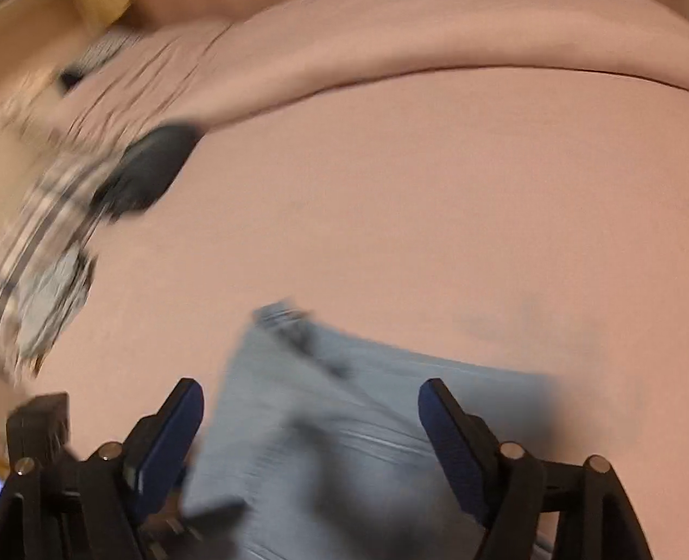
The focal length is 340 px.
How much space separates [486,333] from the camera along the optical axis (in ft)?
0.675

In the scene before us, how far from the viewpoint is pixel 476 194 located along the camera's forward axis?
0.275 m

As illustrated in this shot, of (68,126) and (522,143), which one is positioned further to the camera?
(68,126)

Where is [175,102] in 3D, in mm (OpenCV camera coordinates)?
(-418, -458, 681)

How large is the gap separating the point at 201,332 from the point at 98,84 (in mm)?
1062

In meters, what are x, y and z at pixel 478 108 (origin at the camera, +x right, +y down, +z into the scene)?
(0.166, -0.208, 0.345)

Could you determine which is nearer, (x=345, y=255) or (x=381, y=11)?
(x=345, y=255)

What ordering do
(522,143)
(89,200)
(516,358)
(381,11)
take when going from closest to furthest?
1. (516,358)
2. (522,143)
3. (381,11)
4. (89,200)

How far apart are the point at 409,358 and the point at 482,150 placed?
0.745 feet

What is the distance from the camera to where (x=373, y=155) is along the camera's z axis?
362 mm

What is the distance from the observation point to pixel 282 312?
0.281 meters

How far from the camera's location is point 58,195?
60.4cm

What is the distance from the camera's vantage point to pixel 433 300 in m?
0.237

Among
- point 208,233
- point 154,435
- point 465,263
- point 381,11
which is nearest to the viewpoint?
point 154,435

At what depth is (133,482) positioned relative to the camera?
55mm

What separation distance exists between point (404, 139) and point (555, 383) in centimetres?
29.7

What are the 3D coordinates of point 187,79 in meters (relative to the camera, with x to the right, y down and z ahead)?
(-0.481, -0.648, 0.832)

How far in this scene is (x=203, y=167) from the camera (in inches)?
21.34

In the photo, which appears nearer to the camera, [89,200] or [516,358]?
[516,358]

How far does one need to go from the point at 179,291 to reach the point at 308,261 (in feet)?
0.571

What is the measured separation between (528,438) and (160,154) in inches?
27.30

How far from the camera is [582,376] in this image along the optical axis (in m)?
0.162

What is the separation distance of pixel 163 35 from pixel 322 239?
127.9 centimetres
